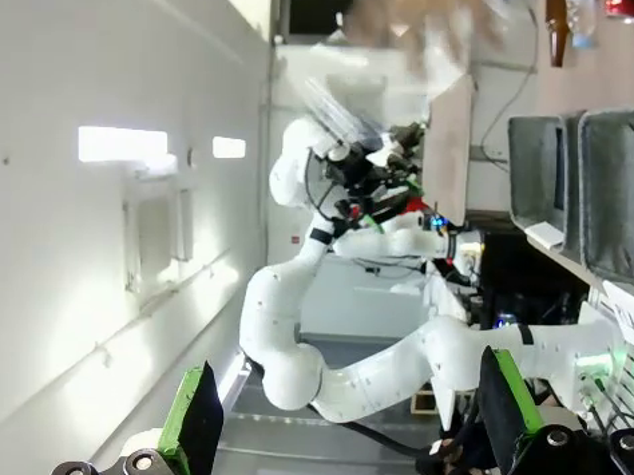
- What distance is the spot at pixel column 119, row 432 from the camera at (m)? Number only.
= 2.532
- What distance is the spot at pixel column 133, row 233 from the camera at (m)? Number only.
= 2.755
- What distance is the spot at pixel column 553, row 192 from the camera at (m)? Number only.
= 0.928
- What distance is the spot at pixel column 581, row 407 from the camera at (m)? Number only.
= 0.879
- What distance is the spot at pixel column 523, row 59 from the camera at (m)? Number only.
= 2.261
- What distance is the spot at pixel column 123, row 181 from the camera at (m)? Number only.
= 2.629
